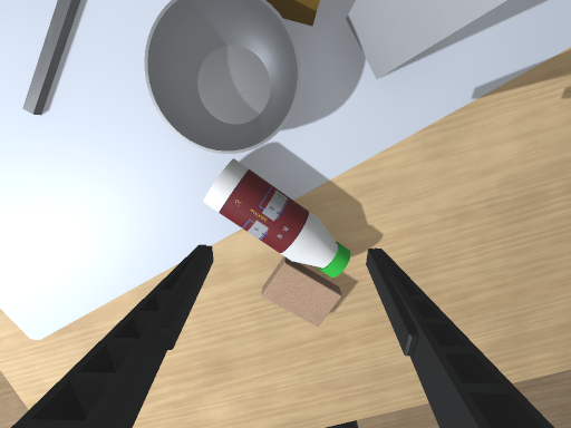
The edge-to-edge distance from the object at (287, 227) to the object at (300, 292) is 0.8 cm.
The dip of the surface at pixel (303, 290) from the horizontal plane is 0°.
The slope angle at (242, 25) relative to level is 56°.
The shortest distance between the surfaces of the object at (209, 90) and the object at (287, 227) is 0.9 cm.
